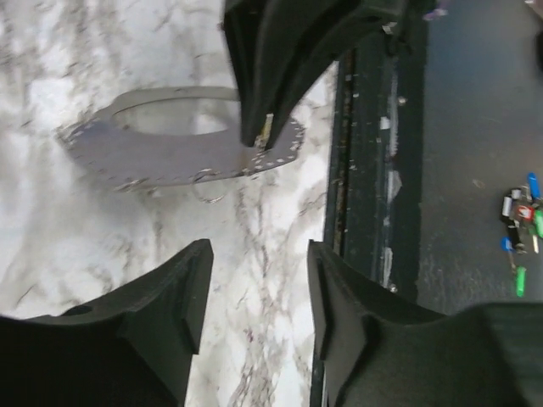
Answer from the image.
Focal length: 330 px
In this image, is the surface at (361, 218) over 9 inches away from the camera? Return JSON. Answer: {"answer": true}
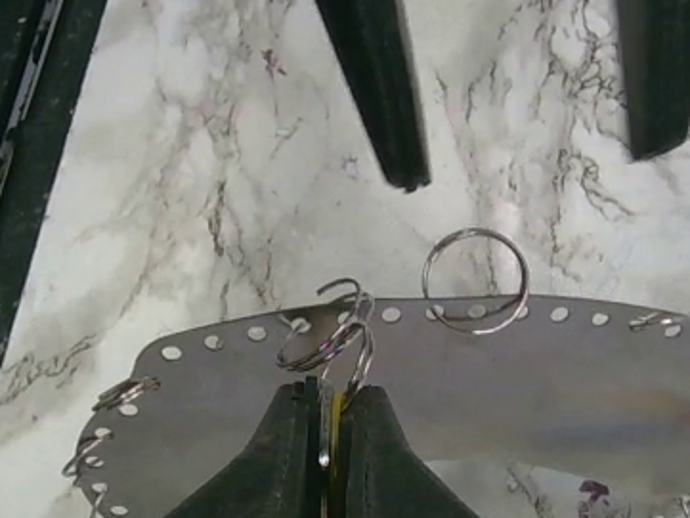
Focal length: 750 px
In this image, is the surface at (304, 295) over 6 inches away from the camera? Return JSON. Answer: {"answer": true}
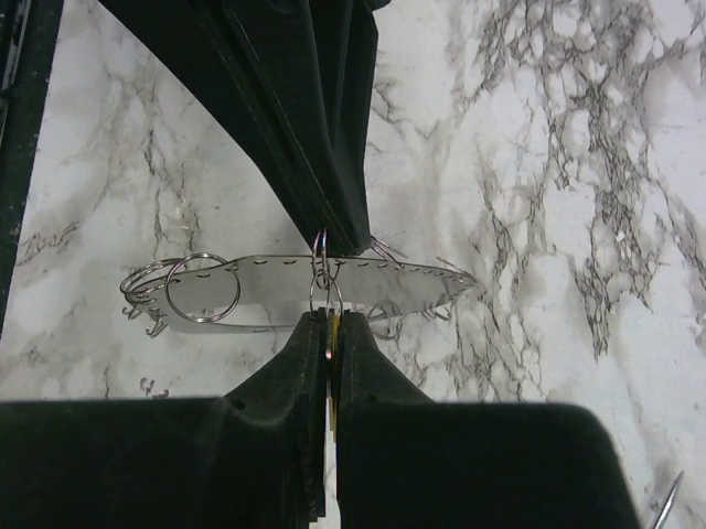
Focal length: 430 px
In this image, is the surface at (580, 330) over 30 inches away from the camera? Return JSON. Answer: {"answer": false}
